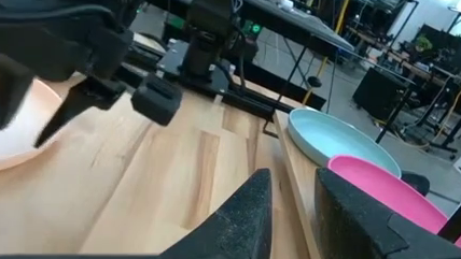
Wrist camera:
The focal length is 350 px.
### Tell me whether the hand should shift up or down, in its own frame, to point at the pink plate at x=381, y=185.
Down.

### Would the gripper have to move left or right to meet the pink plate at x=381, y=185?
Right.

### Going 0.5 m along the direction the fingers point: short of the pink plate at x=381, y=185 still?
No.

